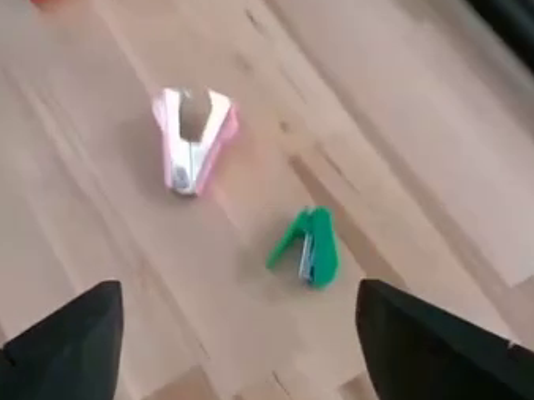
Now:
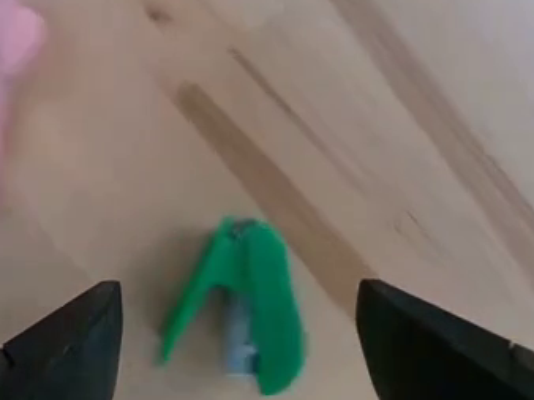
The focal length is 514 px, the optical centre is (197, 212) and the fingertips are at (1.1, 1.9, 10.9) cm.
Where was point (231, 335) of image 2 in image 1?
[302, 256]
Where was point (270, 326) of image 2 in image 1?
[321, 251]
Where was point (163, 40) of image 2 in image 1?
[286, 137]
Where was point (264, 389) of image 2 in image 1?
[316, 284]
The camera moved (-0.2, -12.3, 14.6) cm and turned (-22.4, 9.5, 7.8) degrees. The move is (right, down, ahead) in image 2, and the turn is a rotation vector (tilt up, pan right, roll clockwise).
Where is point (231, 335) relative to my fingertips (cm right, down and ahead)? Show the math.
Same point in image 1: (302, 256)
Lens distortion: small
With the camera's turn undone = (302, 256) rotated by (22.4, -9.5, -7.8) degrees = (208, 42)
Shift in y = 42 − 335 = -293 px
Pixels from centre = 42 − 212 = -170 px
Depth = (focal length × move down − pixels from centre × move ahead) ÷ shift = (514 × (-12.3) − (-170) × 14.6) ÷ (-293) = (-6322.2 − (-2482)) ÷ (-293) = -3840.2 ÷ (-293) = 13.1 cm
Right of the camera = (x − centre x) × depth ÷ focal length = (231 − 197) × 13.1 ÷ 514 = 0.9 cm
Down from the camera = (y − centre y) × depth ÷ focal length = (335 − 212) × 13.1 ÷ 514 = 3.1 cm
Offset = (right, down, depth) − fingertips = (0.9, 3.1, 13.1) − (1.1, 1.9, 10.9) = (-0.2, 1.2, 2.2) cm
If I closed now, would that point be between the fingertips? no
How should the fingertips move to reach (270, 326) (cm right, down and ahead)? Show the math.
Same point in image 1: (321, 251)
Lens distortion: small
With the camera's turn undone = (321, 251) rotated by (22.4, -9.5, -7.8) degrees = (227, 34)
Shift in y = 34 − 326 = -292 px
Pixels from centre = 34 − 212 = -178 px
Depth = (focal length × move down − pixels from centre × move ahead) ÷ shift = (514 × (-12.3) − (-178) × 14.6) ÷ (-292) = (-6322.2 − (-2598.8)) ÷ (-292) = -3723.4 ÷ (-292) = 12.8 cm
Right of the camera = (x − centre x) × depth ÷ focal length = (270 − 197) × 12.8 ÷ 514 = 1.8 cm
Down from the camera = (y − centre y) × depth ÷ focal length = (326 − 212) × 12.8 ÷ 514 = 2.8 cm
Offset = (right, down, depth) − fingertips = (1.8, 2.8, 12.8) − (1.1, 1.9, 10.9) = (0.7, 0.9, 1.9) cm
If I closed now, would that point be between the fingertips? maybe
